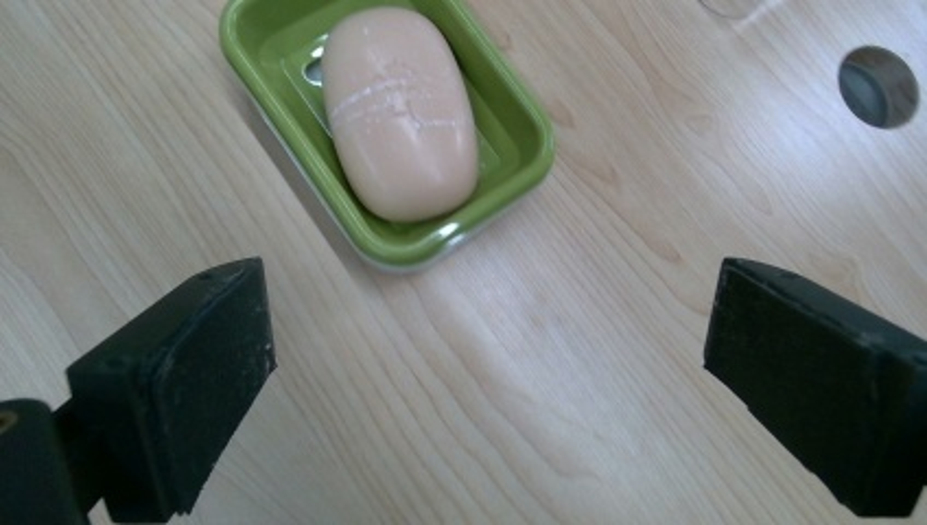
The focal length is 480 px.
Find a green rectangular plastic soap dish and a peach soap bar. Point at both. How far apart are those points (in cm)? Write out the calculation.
Green rectangular plastic soap dish: pixel (274, 29), depth ≈ 20.1 cm
Peach soap bar: pixel (396, 103), depth ≈ 18.3 cm
Difference in the image plane ≈ 6.7 cm
Depth difference = 20.1 - 18.3 = 1.8 cm
Distance = sqrt(difference in the image plane^2 + depth difference^2) = sqrt(6.7^2 + 1.8^2) = 6.9 cm
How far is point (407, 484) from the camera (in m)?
0.198
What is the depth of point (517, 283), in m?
0.217
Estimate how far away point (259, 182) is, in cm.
21.0
